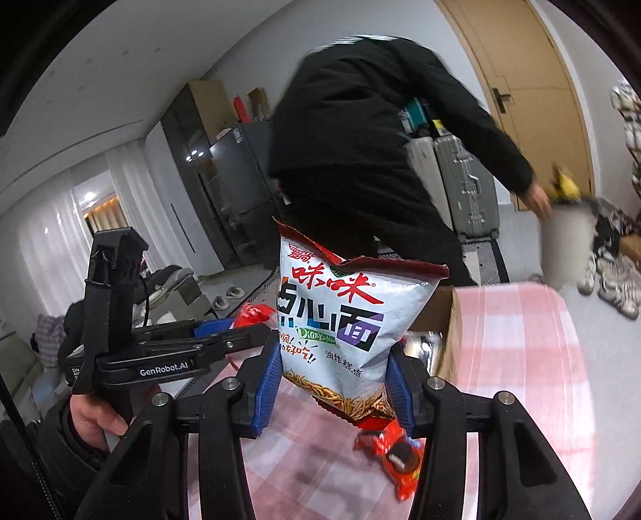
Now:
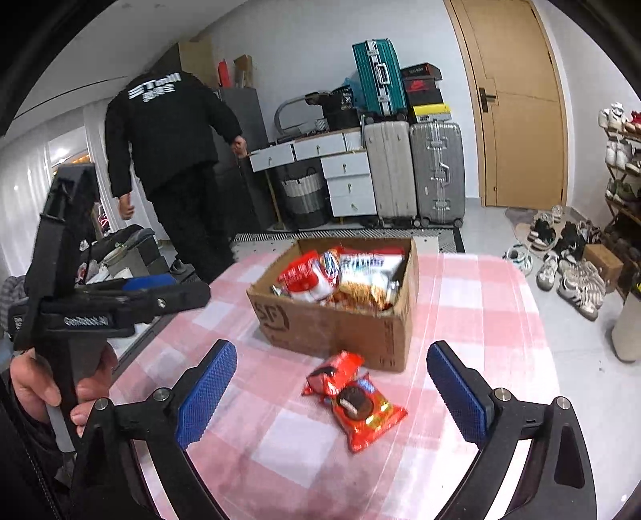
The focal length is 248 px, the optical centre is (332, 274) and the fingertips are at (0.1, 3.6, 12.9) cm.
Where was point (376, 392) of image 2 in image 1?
[422, 447]
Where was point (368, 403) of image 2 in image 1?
[415, 457]
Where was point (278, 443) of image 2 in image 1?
[328, 491]
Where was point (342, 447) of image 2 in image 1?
[390, 496]
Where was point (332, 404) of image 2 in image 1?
[382, 459]
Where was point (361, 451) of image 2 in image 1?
[406, 499]
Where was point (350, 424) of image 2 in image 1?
[398, 476]
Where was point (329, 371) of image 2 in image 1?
[377, 431]
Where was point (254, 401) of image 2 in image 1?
[306, 453]
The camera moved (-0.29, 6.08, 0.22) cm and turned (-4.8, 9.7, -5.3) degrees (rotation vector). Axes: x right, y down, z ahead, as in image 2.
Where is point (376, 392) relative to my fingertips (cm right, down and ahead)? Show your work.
In image 1: (422, 447)
Lens distortion: too large to triangulate
Depth ≈ 26.1 cm
Right of the camera ≈ 5.1 cm
Down from the camera ≈ 13.7 cm
From the fingertips = (right, down, depth) - fingertips = (5.1, 13.7, 26.1) - (0.1, 3.6, 12.9) = (5.0, 10.1, 13.2) cm
Would closing now pinch that exact spot? no
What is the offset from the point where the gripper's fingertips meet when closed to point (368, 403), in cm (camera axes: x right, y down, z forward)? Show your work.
In image 1: (415, 457)
Lens distortion: too large to triangulate
Depth ≈ 24.8 cm
Right of the camera ≈ 4.1 cm
Down from the camera ≈ 14.5 cm
From the fingertips = (right, down, depth) - fingertips = (4.1, 14.5, 24.8) - (0.1, 3.6, 12.9) = (4.0, 10.9, 11.9) cm
Would closing now pinch that exact spot? no
